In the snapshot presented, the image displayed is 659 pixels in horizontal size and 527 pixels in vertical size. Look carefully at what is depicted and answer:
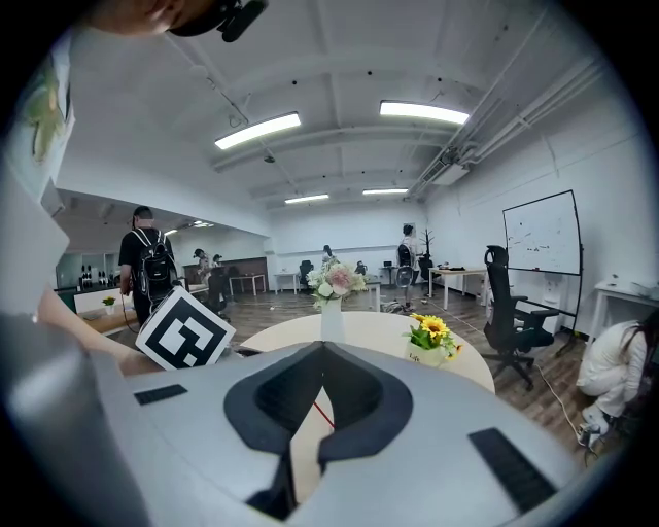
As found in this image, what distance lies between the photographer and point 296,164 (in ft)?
10.43

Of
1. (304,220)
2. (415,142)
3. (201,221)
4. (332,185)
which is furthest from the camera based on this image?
(304,220)

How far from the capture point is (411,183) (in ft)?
12.83

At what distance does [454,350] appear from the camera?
0.35m

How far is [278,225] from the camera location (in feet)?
16.96

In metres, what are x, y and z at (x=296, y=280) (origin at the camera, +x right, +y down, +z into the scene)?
(-1.082, 0.534, 5.223)

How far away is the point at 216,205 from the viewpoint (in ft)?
9.48

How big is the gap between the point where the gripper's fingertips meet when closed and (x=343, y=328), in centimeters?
44.2

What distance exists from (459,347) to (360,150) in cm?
375.8

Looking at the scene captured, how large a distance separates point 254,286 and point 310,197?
341.6cm

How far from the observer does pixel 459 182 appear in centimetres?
285.4

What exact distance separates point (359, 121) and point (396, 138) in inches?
31.36

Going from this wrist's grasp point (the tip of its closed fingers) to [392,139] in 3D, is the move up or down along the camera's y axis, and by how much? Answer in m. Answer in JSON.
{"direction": "up", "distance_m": 2.479}

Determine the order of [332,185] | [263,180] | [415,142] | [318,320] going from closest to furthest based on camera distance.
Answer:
[318,320] < [415,142] < [263,180] < [332,185]

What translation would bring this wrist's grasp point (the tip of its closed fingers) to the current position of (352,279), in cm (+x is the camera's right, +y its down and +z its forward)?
(8.2, -0.9, 35.4)

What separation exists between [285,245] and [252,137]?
379.0cm

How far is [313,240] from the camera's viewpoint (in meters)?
5.10

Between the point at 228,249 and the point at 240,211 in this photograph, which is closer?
the point at 240,211

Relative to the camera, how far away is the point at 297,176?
145.31 inches

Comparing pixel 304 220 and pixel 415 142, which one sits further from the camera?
pixel 304 220

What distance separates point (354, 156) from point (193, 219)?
12.270 ft

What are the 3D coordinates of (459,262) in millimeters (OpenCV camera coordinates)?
(3306, -49, 3191)

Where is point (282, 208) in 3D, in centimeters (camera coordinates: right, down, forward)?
(-153.4, -193.2, 500.3)

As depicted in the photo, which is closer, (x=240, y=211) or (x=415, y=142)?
(x=415, y=142)

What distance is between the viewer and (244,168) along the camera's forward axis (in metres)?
2.96

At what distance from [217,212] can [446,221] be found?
5846 millimetres

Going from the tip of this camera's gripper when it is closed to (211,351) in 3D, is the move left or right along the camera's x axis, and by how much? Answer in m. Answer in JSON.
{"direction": "left", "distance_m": 0.091}
